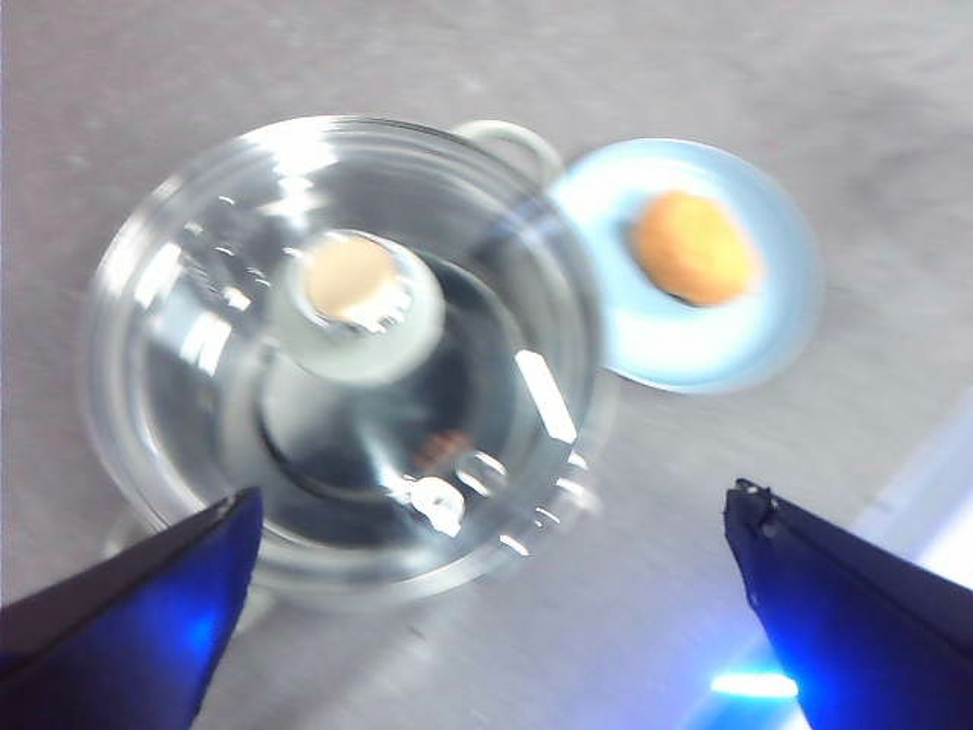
**find the forward offset of the plate at (666, 342) from the fingertips along the tool axis
(in cm) Round it. Tell me briefly.**
35 centimetres from the fingertips.

**What lateral correction lines the TCP up with the plate at (666, 342), in cm? Round it. Tell me briefly.**
Looks like 12 centimetres to the right.

